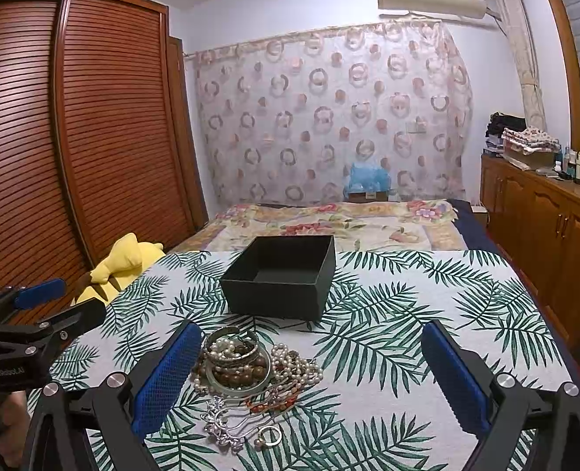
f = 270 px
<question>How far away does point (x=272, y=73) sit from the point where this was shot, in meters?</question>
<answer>1.94 m</answer>
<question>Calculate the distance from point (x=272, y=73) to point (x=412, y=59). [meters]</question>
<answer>1.12 m</answer>
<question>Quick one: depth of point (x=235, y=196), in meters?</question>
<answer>2.46 m</answer>
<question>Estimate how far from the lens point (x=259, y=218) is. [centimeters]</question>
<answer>155 cm</answer>
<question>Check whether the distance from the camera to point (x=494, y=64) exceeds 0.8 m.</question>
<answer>yep</answer>
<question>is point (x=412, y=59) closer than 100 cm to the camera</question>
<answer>nope</answer>
